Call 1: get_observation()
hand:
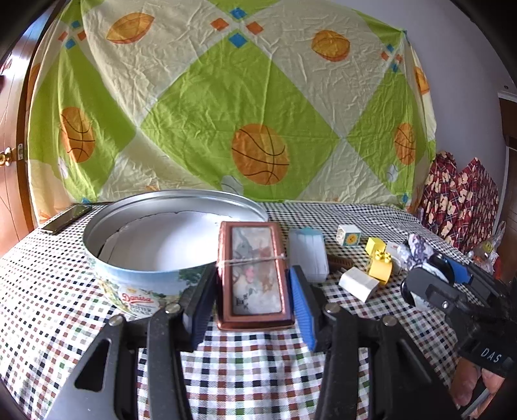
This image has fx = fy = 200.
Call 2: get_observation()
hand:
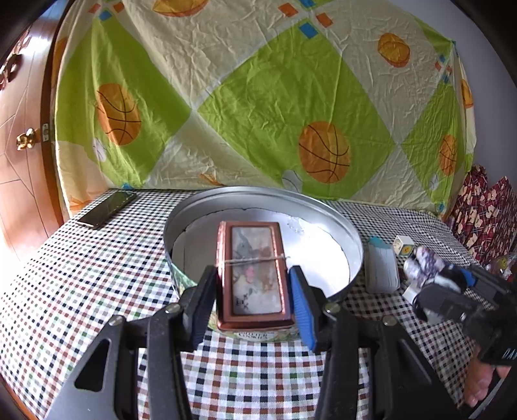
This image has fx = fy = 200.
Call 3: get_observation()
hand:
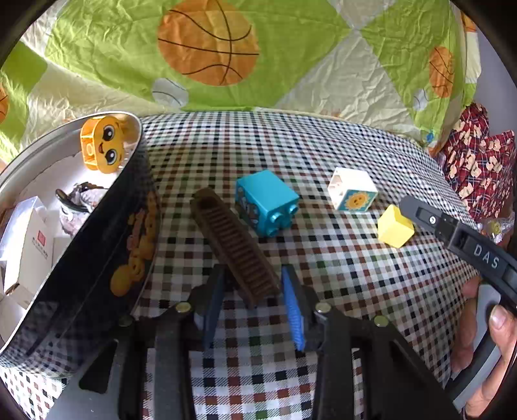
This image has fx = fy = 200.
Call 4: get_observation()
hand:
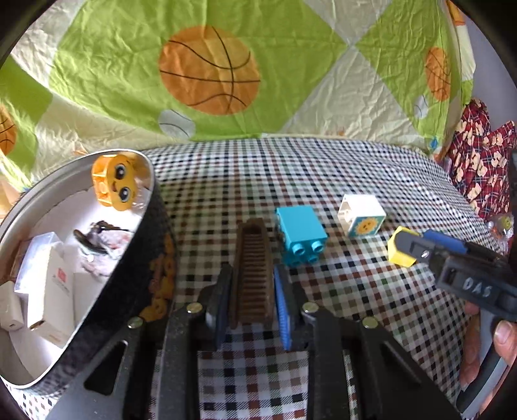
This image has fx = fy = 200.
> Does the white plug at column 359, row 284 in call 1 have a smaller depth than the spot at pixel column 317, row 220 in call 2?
yes
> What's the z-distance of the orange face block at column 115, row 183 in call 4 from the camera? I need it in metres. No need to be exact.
0.16m
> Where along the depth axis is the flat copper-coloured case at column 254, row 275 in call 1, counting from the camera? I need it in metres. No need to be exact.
0.11m
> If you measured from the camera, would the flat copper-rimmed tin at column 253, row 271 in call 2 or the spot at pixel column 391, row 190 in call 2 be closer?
the flat copper-rimmed tin at column 253, row 271 in call 2
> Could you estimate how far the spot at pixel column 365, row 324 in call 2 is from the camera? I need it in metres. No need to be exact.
0.07m
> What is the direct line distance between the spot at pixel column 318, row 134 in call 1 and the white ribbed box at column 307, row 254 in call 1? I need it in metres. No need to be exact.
0.37m
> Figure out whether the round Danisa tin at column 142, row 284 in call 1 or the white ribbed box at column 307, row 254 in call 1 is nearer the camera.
the round Danisa tin
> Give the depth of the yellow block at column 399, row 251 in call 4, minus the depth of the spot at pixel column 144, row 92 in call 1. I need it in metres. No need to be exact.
-0.21m
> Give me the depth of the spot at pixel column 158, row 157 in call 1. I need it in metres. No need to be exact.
0.44m
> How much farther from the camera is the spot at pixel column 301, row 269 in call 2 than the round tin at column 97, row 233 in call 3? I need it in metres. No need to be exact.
0.05m
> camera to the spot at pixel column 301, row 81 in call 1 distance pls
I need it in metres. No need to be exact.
0.41m
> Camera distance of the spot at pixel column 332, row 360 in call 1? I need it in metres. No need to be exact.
0.05m
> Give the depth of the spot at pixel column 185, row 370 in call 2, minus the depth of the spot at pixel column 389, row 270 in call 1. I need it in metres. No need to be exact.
-0.09m
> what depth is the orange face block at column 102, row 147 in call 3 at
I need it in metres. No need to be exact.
0.14m
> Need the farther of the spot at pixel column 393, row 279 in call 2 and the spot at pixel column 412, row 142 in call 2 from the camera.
the spot at pixel column 412, row 142 in call 2
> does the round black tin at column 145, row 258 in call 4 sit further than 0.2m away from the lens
no
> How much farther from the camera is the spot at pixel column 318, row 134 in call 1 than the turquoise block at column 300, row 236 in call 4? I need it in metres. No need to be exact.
0.34m
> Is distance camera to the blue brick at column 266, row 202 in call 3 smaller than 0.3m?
yes
